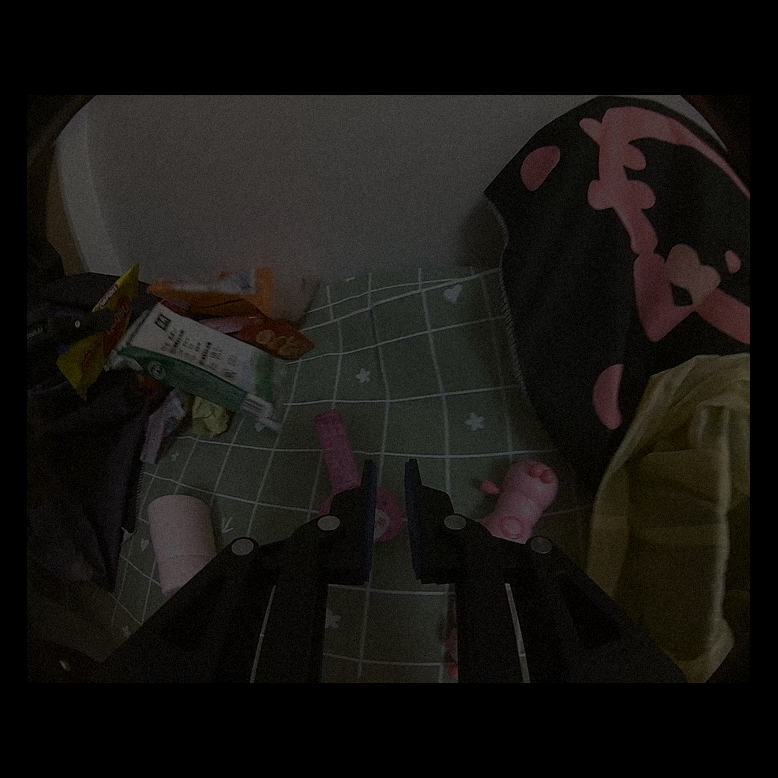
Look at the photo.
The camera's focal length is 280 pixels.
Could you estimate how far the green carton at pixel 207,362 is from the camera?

about 7.5in

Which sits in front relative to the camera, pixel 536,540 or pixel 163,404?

pixel 536,540

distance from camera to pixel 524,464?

about 6.3in

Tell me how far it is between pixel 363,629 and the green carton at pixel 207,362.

about 8.7in

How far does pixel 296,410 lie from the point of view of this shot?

about 9.7in

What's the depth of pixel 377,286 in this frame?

about 9.9in

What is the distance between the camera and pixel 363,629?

about 4.8in

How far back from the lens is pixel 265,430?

about 9.3in

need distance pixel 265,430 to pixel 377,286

about 6.6in

